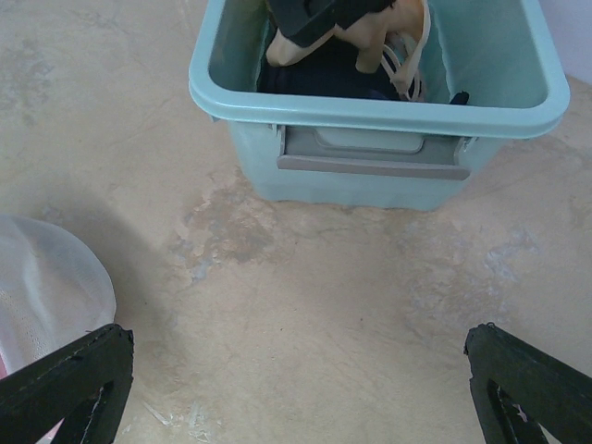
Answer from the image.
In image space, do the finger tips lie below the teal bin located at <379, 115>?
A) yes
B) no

A)

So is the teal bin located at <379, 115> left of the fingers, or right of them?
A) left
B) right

B)

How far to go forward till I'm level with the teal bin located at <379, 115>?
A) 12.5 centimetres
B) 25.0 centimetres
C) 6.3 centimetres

A)

